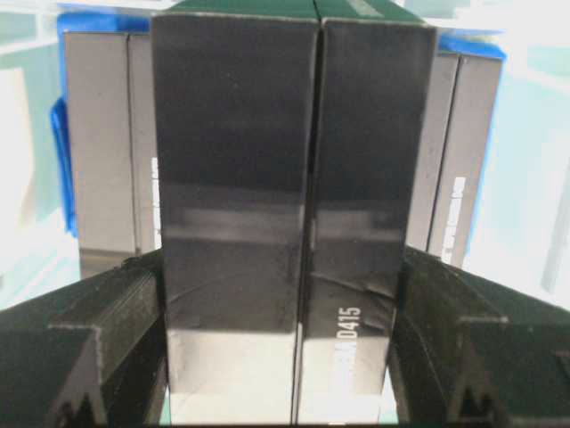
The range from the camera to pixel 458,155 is 285mm.
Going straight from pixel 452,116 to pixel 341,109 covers 189mm.
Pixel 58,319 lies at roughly 93mm from the camera.
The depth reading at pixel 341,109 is 106mm.
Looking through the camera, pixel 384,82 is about 104mm away.
